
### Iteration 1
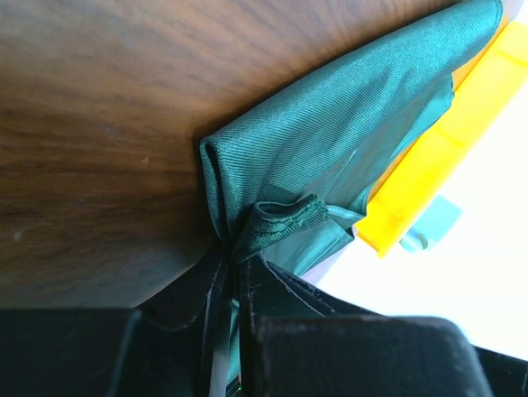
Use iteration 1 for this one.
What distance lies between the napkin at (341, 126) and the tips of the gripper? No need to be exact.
6 centimetres away.

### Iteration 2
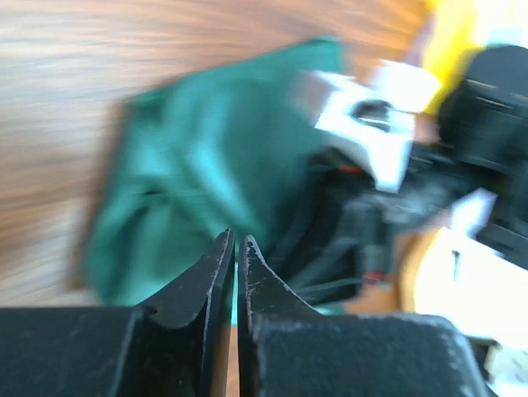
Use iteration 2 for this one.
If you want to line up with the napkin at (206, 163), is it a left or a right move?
Easy: left.
